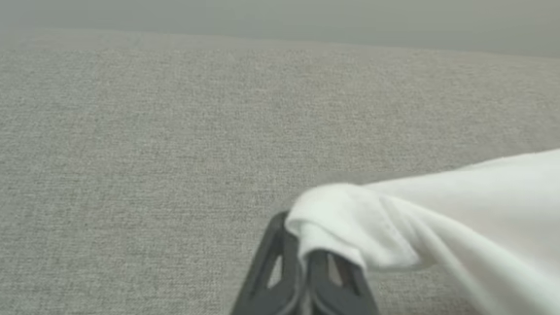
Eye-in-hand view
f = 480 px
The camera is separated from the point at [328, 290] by 0.077 m.
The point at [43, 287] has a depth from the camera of 0.191 m.
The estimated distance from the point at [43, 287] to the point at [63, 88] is 0.162 m.
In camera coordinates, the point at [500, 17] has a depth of 0.650 m.
